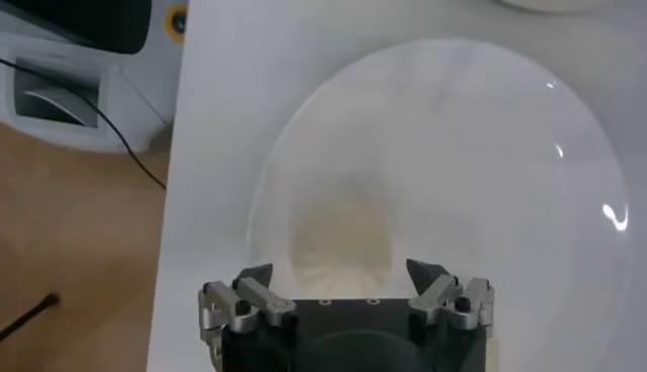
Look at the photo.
Operator: Along the viewing direction, how far away is the surface at x=386, y=208, in mm?
Robot: 271 mm
Operator: The surface at x=147, y=235 and the surface at x=448, y=160: distance, in mm?
Robot: 996 mm
Operator: How far away does the surface at x=448, y=160 sit from the point where this was shot, in mm?
Robot: 273 mm
Operator: Figure out the depth difference between the surface at x=107, y=96 and the closer surface at x=194, y=129
Report lengths in mm.
Robot: 496 mm
